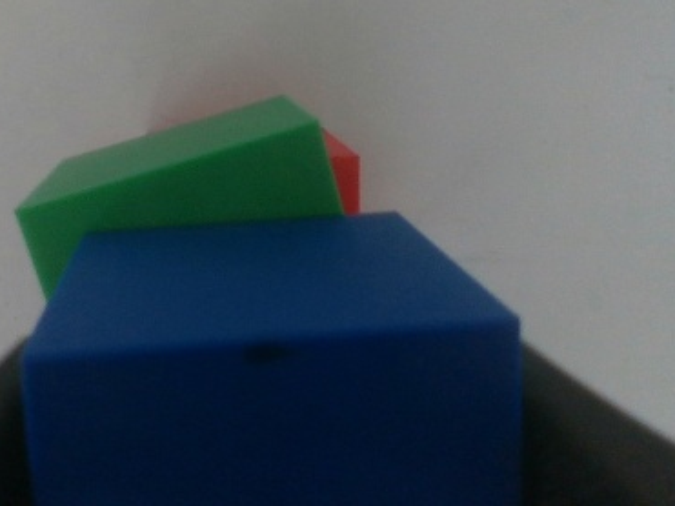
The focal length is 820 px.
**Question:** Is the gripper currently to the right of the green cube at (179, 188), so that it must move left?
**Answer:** yes

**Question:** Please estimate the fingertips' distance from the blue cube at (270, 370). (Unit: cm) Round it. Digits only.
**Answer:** 3

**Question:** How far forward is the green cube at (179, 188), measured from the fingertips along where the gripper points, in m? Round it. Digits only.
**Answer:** 0.02

